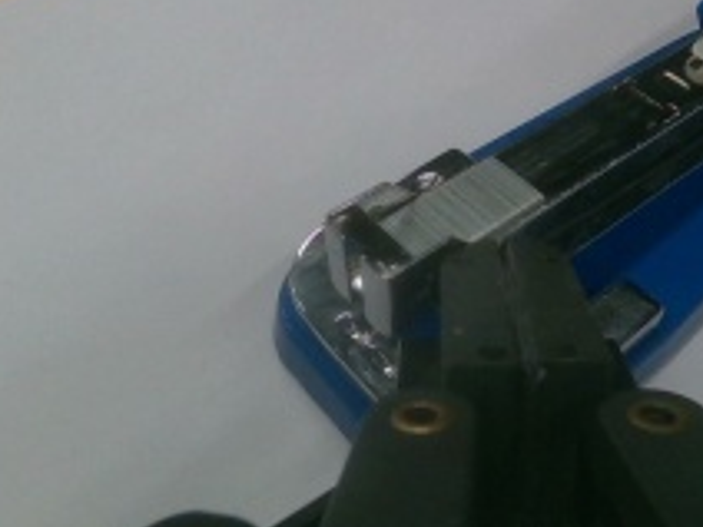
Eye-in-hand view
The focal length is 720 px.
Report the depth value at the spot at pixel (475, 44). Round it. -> Measured from the camera, the spot at pixel (475, 44) is 19 cm away.
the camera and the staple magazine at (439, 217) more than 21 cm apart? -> no
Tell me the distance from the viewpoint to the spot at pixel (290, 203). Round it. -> Seen from the camera, the spot at pixel (290, 203) lies at a depth of 16 cm.
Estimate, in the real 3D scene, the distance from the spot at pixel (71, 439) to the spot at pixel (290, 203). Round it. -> The straight-line distance between the spot at pixel (71, 439) and the spot at pixel (290, 203) is 6 cm.
